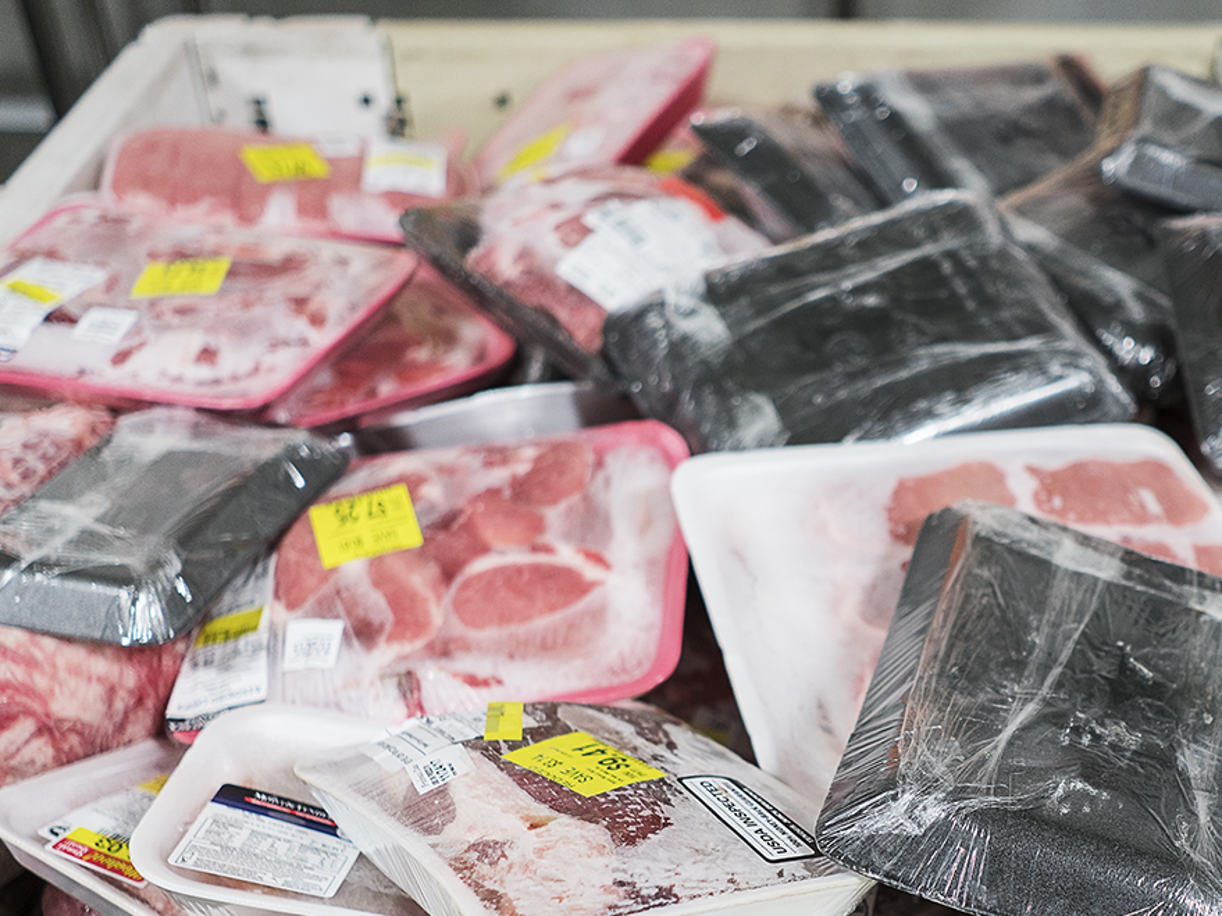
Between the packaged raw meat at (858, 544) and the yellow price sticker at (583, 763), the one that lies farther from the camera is the packaged raw meat.
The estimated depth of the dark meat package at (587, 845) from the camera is 26.5 inches.
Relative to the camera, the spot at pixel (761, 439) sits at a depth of 37.6 inches.
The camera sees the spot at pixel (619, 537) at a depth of 36.8 inches.
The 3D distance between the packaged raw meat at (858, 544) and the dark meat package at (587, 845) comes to 10.8 inches.
